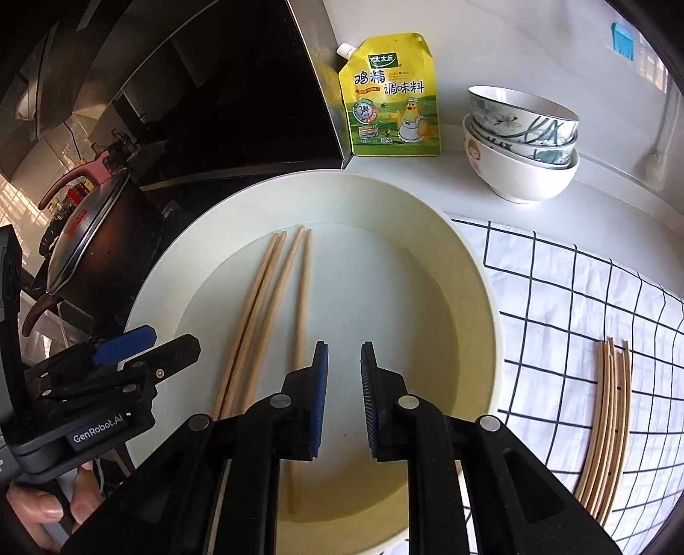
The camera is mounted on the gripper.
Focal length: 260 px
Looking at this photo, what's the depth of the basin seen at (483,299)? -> ~12.4 cm.
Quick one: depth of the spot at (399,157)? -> ~32.2 cm.
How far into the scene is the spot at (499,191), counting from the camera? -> ~24.4 cm.
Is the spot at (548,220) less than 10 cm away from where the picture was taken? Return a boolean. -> False
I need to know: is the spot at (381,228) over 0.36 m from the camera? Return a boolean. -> False
